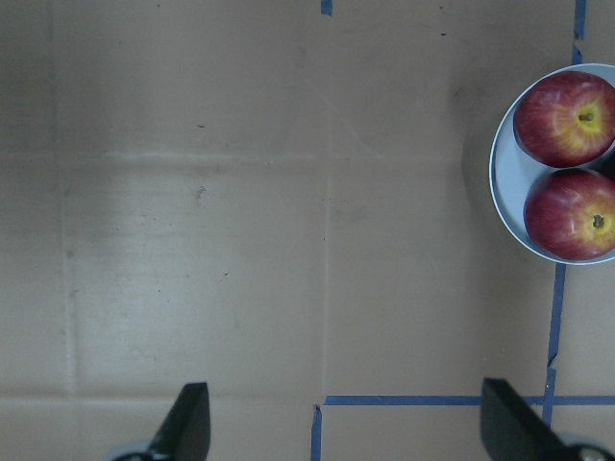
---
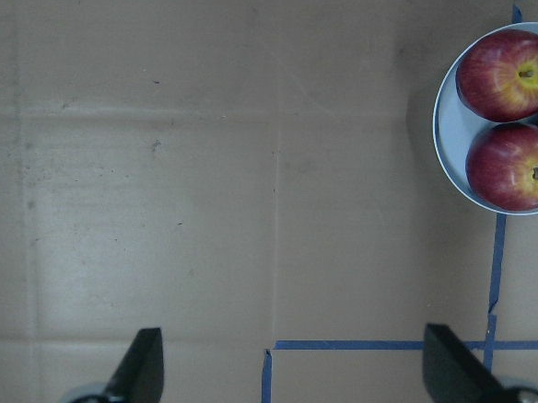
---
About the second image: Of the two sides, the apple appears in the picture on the right.
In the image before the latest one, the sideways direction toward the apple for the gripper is right.
